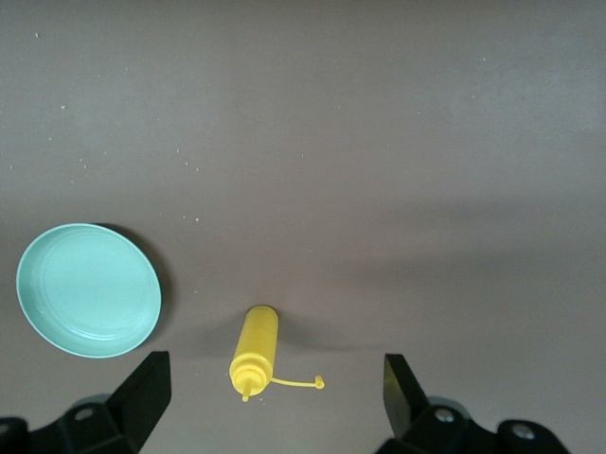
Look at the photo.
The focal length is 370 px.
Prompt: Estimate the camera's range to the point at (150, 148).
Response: 486 millimetres

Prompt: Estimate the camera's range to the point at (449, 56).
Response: 462 millimetres

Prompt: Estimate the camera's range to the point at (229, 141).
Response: 483 millimetres

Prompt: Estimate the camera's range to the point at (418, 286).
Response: 524 millimetres

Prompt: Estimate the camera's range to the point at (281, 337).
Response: 543 millimetres

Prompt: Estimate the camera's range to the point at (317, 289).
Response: 526 millimetres

